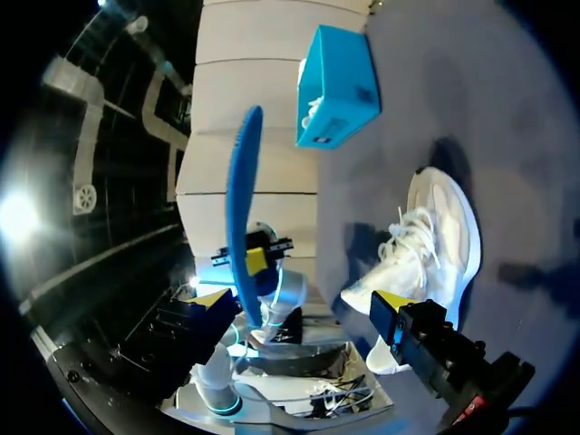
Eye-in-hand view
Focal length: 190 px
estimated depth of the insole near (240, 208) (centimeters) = 17.1
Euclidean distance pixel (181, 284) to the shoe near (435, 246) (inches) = 302.1
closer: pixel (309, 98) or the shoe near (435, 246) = shoe near (435, 246)
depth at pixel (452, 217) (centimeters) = 16.7
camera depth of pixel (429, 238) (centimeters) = 17.6
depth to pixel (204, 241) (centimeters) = 182.4
